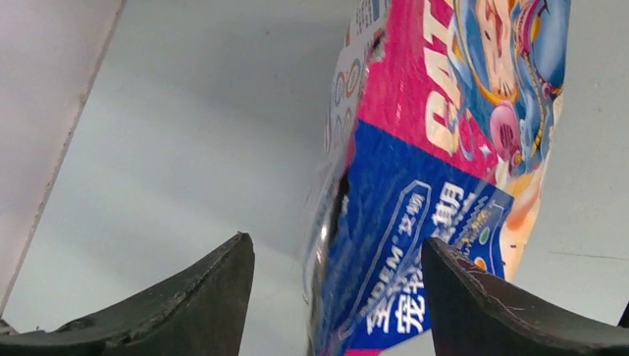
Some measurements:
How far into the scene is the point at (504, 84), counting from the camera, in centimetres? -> 22.5 centimetres.
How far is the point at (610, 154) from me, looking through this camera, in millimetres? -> 363 millimetres.
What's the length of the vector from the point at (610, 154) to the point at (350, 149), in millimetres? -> 331 millimetres.
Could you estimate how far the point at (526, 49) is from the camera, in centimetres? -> 25.0 centimetres.
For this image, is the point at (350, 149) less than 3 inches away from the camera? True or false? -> False.
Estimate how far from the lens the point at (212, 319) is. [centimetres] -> 9.8 centimetres.
